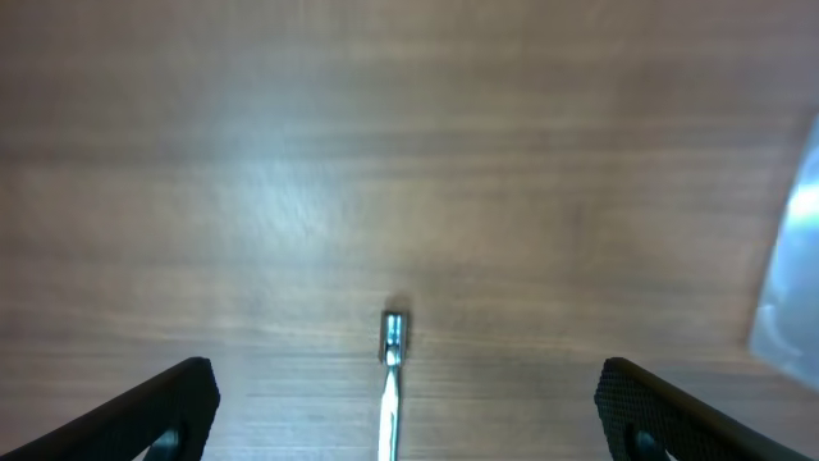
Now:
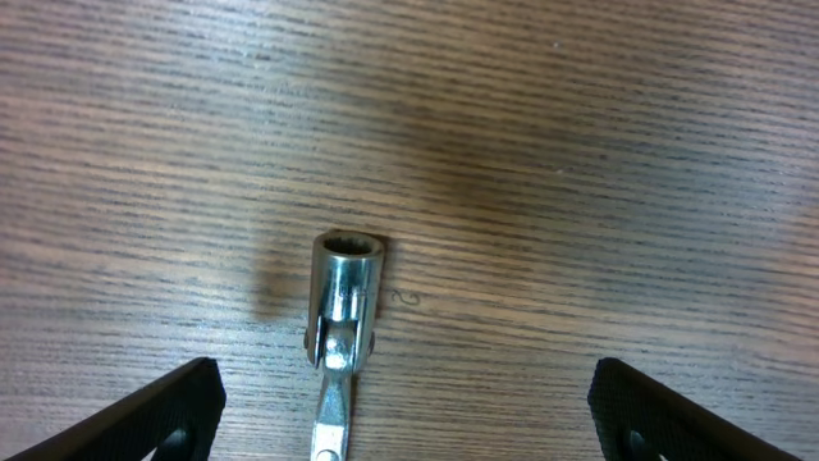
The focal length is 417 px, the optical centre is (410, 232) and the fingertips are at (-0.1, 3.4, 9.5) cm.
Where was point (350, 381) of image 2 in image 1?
[397, 370]
